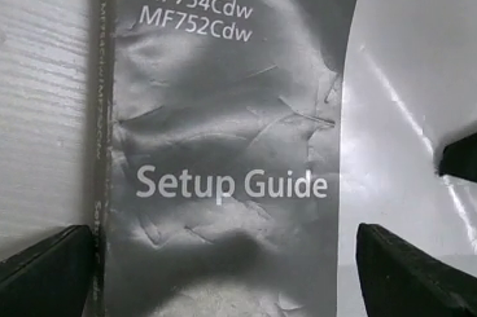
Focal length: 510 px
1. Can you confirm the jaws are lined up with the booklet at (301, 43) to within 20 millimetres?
No.
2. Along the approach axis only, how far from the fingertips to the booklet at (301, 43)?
About 2.6 inches.
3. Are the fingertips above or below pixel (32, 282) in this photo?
Above.
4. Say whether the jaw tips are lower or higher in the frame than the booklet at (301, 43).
Lower.
